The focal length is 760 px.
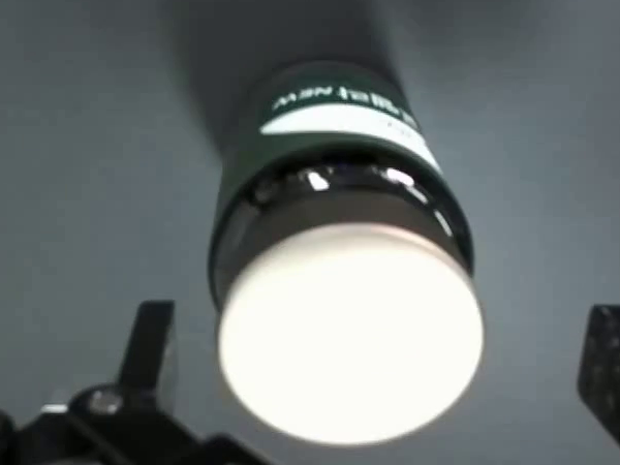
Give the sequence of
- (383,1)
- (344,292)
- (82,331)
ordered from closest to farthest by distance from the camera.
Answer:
(344,292)
(383,1)
(82,331)

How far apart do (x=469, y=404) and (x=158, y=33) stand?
0.19 m

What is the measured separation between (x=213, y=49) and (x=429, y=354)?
133mm

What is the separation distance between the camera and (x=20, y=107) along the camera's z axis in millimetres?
248

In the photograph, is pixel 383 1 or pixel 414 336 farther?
pixel 383 1

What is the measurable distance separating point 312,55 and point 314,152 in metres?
0.08

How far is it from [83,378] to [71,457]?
203 mm

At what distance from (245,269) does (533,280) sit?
0.17m

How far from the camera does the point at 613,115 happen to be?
261 millimetres

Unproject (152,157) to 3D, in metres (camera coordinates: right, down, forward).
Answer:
(-0.055, -0.026, 0.259)

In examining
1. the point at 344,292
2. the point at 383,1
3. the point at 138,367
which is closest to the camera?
the point at 138,367

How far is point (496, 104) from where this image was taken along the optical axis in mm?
257

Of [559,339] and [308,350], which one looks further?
[559,339]

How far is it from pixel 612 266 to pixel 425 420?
0.505 feet

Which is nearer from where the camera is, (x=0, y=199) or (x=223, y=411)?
(x=0, y=199)

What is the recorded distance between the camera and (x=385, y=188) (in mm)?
162

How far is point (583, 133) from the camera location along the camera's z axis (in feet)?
0.86

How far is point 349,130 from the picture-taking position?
0.18m

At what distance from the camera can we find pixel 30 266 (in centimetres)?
27.5

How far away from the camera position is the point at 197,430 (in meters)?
0.32

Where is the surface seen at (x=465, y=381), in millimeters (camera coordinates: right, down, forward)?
(32, 31, 160)

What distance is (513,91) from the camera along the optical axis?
0.838 feet

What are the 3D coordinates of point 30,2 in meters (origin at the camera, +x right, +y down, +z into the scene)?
(-0.088, -0.072, 0.233)
